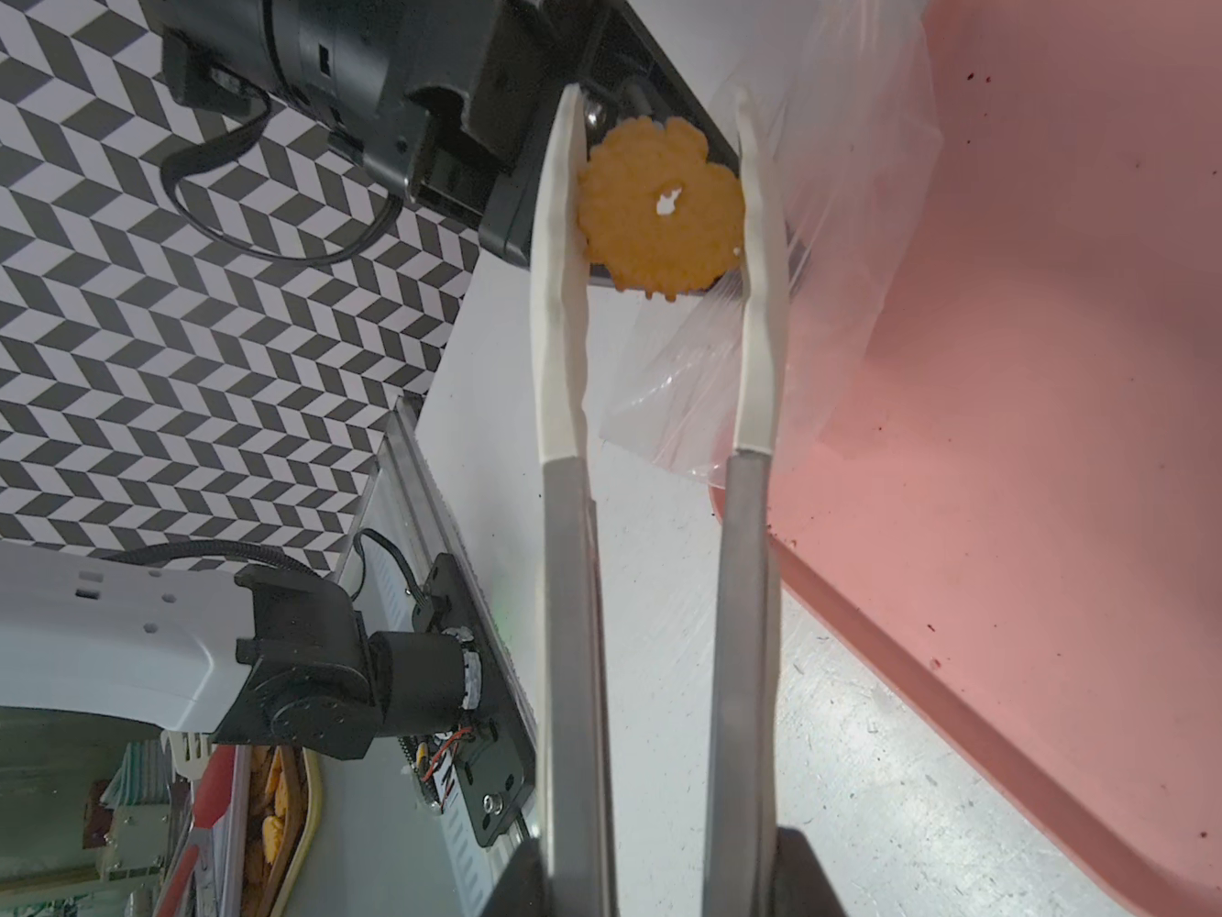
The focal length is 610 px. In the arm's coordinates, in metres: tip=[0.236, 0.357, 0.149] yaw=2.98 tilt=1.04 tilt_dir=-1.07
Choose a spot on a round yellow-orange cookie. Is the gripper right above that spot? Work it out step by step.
Round yellow-orange cookie: pixel (657, 211)
Where the gripper would land: (962, 800)
Error right in the image ≈ 0.008 m (as if seen from straight overhead; perspective puts the point's pixel left of the landing spot)
Error up in the image ≈ 0.108 m
Image right, in the arm's axes = (cos(yaw), sin(yaw)) = (cos(2.98), sin(2.98)) = (-0.987, 0.161)
Image up, in the arm's axes = (-sin(yaw), cos(yaw)) = (-0.161, -0.987)
Move = error right · image right + error up · image up = 0.008 · (-0.987, 0.161) + 0.108 · (-0.161, -0.987) = (-0.025, -0.105) m
Goal = tip + move = (0.236, 0.357) + (-0.025, -0.105) = (0.211, 0.252) m
Length of the move = √((-0.025)² + (-0.105)²) = 0.108 m
Lined up (within 0.02 m)? 0.108 ≥ 0.02, so no
